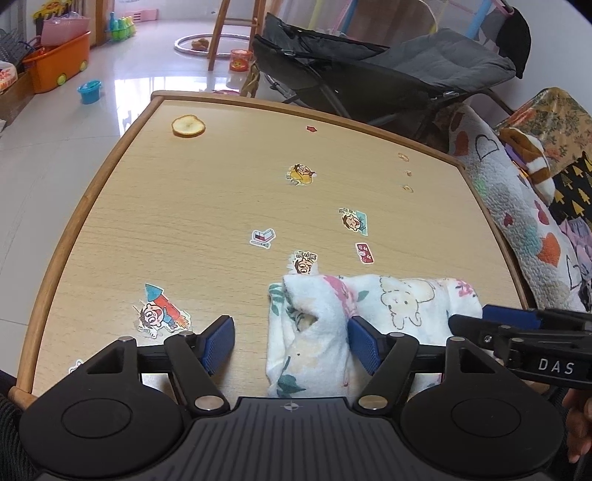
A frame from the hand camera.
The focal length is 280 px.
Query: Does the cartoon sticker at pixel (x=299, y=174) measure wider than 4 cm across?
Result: no
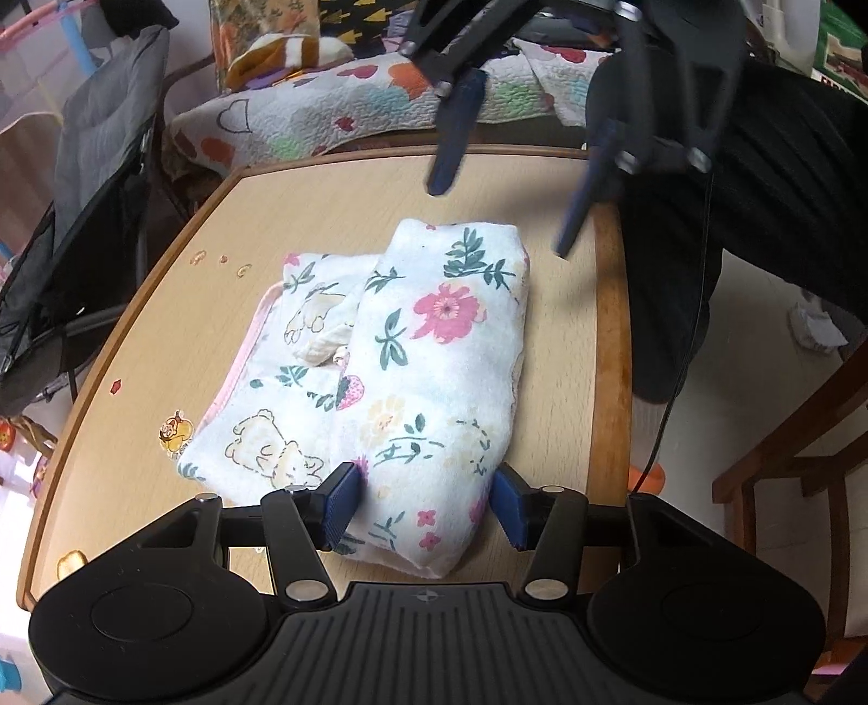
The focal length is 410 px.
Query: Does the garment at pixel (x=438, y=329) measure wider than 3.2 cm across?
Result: yes
